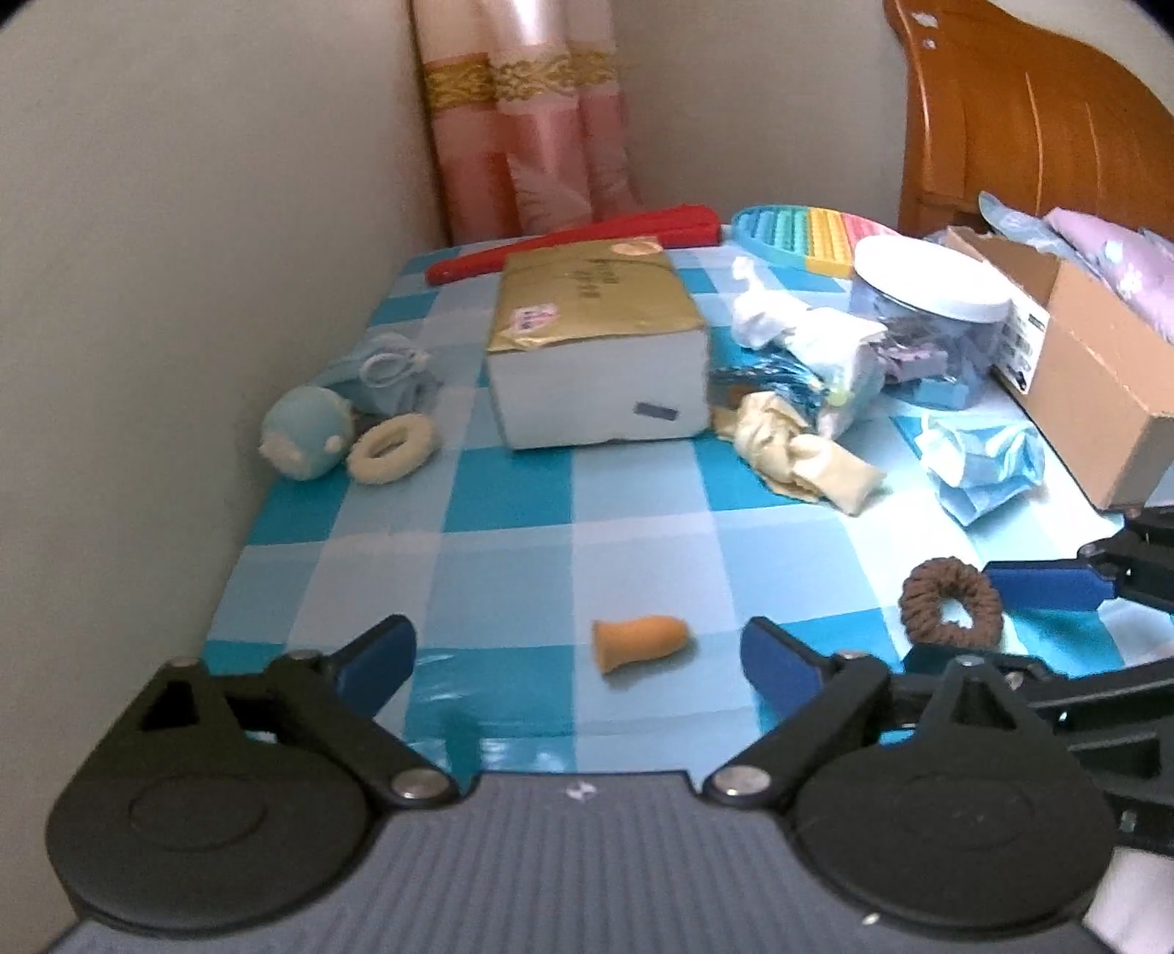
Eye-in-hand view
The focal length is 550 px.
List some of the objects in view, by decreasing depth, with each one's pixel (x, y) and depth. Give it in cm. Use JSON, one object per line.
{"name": "rainbow pop-it toy", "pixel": [823, 241], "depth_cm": 45.9}
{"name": "beige hair tie", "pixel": [394, 448], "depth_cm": 27.6}
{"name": "white crumpled plastic bag", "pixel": [834, 344], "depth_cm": 26.4}
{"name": "blue plastic wrapper", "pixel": [778, 371], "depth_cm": 24.9}
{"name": "light blue ball", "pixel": [309, 430], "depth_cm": 24.7}
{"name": "clear plastic jar", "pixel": [943, 310], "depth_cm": 22.9}
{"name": "blue plastic wrapper", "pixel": [973, 472], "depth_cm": 18.4}
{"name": "orange earplug", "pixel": [615, 644], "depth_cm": 16.9}

